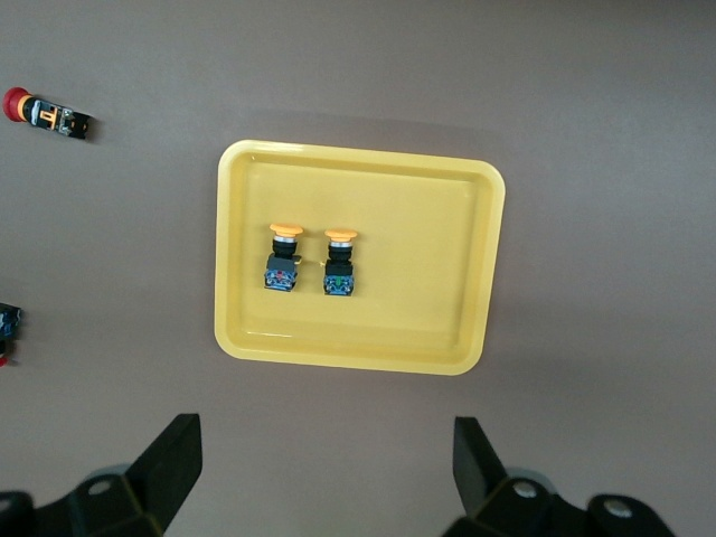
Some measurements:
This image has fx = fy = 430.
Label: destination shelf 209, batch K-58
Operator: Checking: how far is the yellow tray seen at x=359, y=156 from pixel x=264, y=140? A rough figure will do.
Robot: 0.12 meters
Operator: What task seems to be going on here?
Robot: A robot seems to be sorting push-button switches, with yellow-capped ones placed in the tray.
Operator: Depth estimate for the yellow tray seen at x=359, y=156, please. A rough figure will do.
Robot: 0.50 meters
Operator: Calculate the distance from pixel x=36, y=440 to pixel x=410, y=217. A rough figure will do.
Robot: 0.59 meters
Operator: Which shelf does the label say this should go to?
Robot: Shelf 209
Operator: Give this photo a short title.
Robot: Push buttons around a yellow tray
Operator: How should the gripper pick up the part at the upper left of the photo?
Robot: Gently, by its dark body, without pressing the red cap
